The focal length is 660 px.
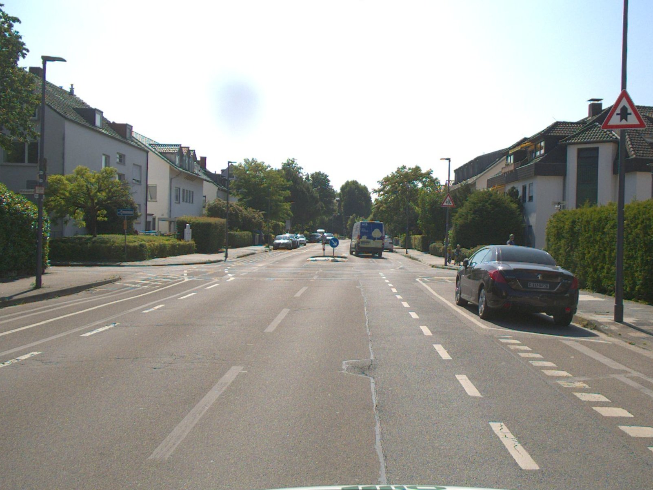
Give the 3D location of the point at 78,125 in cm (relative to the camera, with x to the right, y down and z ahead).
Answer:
(-1501, -693, 4068)

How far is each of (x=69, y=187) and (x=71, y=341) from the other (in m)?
26.6

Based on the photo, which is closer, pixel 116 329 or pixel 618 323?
pixel 116 329

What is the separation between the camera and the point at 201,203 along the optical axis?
74469 mm

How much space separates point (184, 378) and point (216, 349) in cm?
178

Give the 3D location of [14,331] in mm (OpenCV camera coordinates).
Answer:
(-4857, 1283, 10515)

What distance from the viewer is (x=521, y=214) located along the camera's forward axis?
4735 centimetres

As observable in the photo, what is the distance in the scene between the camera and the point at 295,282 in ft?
68.9

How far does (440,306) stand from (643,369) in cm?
644

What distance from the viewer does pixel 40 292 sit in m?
16.8

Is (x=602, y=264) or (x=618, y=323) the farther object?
(x=602, y=264)

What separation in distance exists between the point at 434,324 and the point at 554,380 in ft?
14.4

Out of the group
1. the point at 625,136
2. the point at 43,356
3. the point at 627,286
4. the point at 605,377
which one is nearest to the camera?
the point at 605,377

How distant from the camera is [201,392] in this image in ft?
20.6

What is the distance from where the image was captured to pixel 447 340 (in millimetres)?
9568

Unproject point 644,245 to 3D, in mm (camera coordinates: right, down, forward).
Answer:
(7937, 6, 16089)

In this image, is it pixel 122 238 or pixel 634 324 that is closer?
pixel 634 324

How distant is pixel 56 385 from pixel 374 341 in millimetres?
4430

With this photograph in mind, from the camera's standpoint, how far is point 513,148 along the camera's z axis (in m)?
53.2

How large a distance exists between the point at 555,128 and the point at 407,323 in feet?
125

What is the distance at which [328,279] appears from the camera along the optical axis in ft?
73.0

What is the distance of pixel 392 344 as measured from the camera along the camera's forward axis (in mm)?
9317

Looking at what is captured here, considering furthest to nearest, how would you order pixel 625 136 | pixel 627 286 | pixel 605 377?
1. pixel 625 136
2. pixel 627 286
3. pixel 605 377
